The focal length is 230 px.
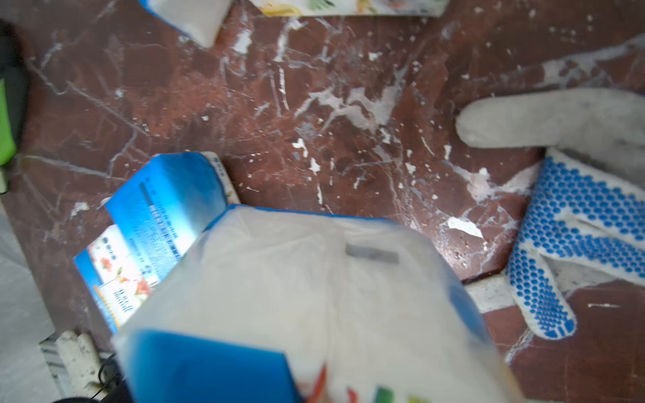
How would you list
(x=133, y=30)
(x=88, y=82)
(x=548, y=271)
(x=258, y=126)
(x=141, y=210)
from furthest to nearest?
1. (x=88, y=82)
2. (x=133, y=30)
3. (x=258, y=126)
4. (x=141, y=210)
5. (x=548, y=271)

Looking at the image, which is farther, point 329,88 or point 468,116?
point 329,88

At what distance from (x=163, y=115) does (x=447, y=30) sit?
279mm

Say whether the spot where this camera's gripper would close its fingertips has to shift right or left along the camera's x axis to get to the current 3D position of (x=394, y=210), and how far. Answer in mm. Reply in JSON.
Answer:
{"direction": "right", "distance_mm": 69}

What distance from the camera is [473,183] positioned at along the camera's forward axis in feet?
0.573

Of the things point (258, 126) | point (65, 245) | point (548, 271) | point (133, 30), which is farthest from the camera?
point (65, 245)

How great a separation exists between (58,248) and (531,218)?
24.46 inches

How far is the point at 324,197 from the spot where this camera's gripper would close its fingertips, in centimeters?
13.2

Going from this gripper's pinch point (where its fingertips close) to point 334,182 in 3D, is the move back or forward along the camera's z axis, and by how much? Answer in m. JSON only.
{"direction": "forward", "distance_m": 0.113}

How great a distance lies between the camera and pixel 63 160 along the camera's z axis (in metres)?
0.323

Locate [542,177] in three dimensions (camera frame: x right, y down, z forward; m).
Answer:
(0.152, -0.016, 0.151)

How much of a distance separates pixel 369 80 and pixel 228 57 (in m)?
0.134

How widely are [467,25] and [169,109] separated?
11.03 inches

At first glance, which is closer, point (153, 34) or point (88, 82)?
point (153, 34)

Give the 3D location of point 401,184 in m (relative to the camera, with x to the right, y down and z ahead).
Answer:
(0.073, -0.014, 0.191)

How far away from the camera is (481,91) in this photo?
16.1 centimetres

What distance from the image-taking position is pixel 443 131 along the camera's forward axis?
17.3 centimetres

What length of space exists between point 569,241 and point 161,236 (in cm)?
29.2

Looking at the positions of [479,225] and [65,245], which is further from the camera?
[65,245]

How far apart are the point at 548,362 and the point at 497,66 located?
8.72 inches

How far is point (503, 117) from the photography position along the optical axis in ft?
0.510

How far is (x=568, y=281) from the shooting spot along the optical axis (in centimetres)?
16.4

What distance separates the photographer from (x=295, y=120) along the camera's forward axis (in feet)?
0.680

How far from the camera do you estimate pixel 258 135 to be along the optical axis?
0.222 metres

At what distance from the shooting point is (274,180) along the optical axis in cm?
22.7

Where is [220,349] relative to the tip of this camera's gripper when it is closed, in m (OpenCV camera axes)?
(-0.025, -0.015, -0.036)

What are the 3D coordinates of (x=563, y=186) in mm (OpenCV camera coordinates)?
(157, -10, 143)
